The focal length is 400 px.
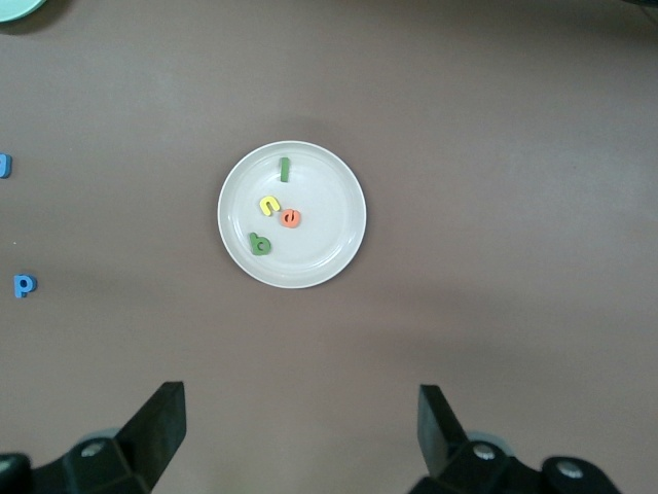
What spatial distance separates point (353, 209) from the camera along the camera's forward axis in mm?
545

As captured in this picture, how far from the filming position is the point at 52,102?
0.528 m

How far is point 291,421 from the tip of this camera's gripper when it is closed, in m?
0.491

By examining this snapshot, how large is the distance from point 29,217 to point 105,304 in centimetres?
15.7

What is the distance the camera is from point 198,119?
535 millimetres

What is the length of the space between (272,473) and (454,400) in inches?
12.05

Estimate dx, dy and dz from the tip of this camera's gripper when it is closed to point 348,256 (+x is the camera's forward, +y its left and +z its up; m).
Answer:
(0.389, -0.033, 0.048)

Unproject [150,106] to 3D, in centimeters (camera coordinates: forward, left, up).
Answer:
(53.1, 24.3, 19.1)

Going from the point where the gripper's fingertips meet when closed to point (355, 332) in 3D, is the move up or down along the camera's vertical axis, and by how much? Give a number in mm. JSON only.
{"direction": "down", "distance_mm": 64}

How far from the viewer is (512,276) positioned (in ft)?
1.898

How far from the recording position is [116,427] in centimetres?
60.5

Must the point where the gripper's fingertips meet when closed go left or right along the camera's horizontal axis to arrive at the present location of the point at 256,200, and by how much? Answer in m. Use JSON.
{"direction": "left", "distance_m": 0.092}

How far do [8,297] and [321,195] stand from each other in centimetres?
47.5

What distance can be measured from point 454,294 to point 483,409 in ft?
0.623

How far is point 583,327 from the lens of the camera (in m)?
0.593

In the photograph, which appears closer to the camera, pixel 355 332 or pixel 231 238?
pixel 231 238

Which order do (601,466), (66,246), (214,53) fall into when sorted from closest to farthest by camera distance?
(214,53) < (66,246) < (601,466)

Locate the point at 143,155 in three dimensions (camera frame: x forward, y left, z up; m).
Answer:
(0.541, 0.258, 0.127)

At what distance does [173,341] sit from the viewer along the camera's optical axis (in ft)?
1.918

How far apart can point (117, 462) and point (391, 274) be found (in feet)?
1.616

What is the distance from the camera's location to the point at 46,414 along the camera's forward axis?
0.600 m

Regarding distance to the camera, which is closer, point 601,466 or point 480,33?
point 480,33

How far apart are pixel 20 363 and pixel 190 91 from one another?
47.4 cm

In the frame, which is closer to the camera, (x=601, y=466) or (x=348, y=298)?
(x=348, y=298)

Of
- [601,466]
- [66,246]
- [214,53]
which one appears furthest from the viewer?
[601,466]

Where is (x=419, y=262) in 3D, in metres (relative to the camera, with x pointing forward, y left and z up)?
(0.573, -0.127, -0.021)

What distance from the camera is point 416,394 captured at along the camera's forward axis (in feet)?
1.976
